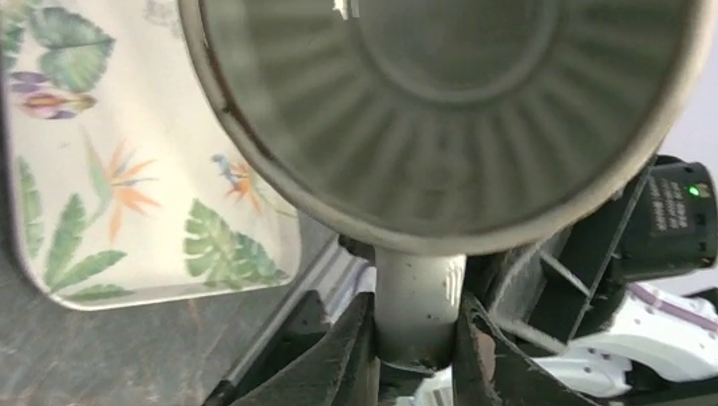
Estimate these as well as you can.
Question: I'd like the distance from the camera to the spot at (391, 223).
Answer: approx. 0.112 m

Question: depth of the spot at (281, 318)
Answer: approx. 0.594 m

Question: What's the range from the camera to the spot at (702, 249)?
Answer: approx. 0.265 m

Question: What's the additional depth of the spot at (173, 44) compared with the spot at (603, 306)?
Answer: approx. 0.161 m

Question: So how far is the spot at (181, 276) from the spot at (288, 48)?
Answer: approx. 0.383 m

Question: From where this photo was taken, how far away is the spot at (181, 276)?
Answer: approx. 0.468 m

